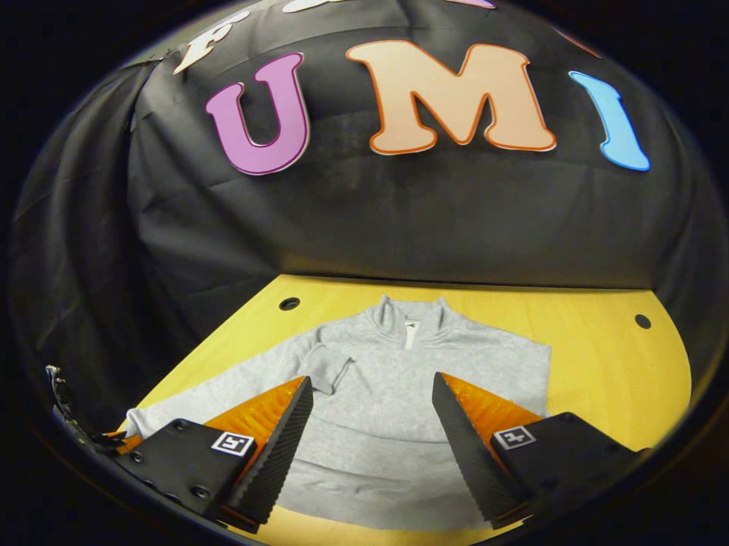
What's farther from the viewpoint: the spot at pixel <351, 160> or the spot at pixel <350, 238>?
spot at pixel <350, 238>
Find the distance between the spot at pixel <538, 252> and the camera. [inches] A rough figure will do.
17
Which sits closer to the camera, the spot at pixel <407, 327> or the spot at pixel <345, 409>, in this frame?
spot at pixel <345, 409>
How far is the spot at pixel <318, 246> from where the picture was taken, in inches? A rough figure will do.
21
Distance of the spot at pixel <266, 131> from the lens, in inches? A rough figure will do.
16
